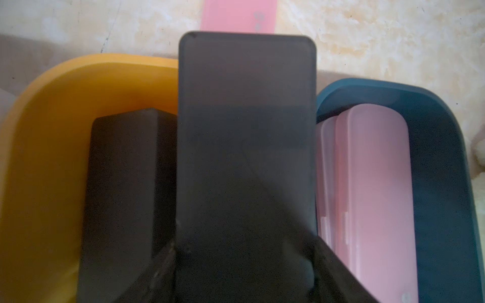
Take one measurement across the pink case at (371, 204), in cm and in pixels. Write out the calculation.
Physical span ≈ 7.9 cm
Edges: (336, 206), (412, 202)
Span in the image = √((412 − 336)² + (206 − 202)²) = 76 px
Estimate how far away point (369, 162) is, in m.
0.16
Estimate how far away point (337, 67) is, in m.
0.21
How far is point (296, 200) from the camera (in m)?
0.08
